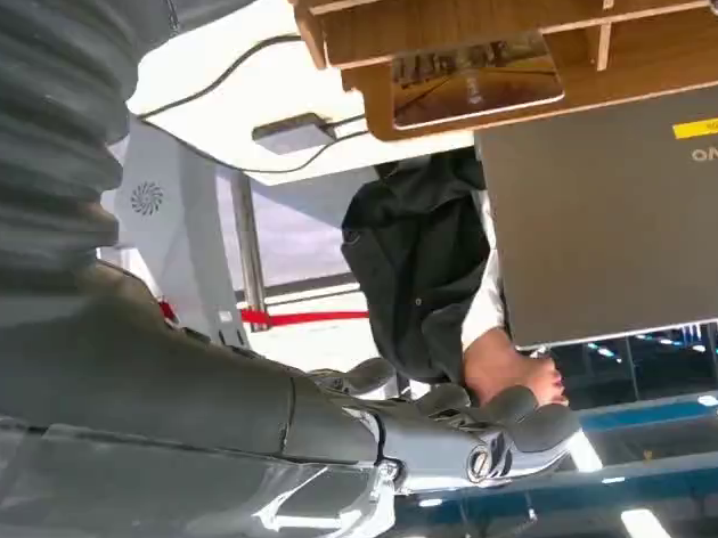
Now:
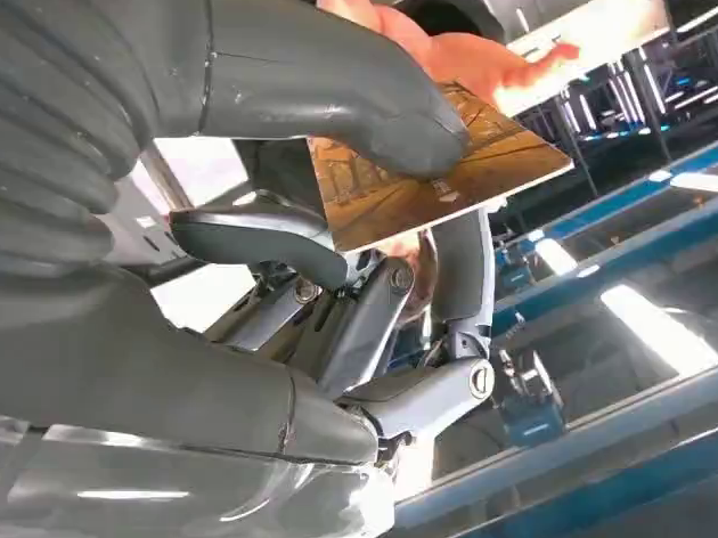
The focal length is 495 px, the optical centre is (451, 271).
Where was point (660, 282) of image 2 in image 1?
[686, 520]
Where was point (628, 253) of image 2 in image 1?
[659, 475]
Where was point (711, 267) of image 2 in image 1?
out of view
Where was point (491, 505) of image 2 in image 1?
out of view
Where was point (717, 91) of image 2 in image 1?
out of view
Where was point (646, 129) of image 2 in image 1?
[701, 346]
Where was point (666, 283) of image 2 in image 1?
[692, 523]
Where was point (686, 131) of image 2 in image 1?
out of view
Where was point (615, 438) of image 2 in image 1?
out of view
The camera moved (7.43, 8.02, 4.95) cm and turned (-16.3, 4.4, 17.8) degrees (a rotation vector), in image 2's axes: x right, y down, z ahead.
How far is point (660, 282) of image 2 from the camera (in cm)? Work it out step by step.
Same point in image 1: (686, 520)
Lens distortion: small
With the camera's turn undone = (686, 520) rotated by (16.3, -4.4, -17.8) degrees = (663, 292)
Parallax in y = 292 - 282 = 10 px
Pixels from centre = 292 - 271 = 21 px
Depth = (focal length * move down - pixels from centre * move ahead) / parallax = (495 * 8.02 - 21 * 4.95) / 10 = (3969.9 - 103.95) / 10 = 3865.95 / 10 = 386.6 cm
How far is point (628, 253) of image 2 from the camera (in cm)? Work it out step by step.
Same point in image 1: (659, 475)
Lens distortion: small
With the camera's turn undone = (659, 475) rotated by (16.3, -4.4, -17.8) degrees = (633, 262)
Parallax in y = 262 - 253 = 9 px, too small to triangulate
Estimated depth: about 400.3 cm
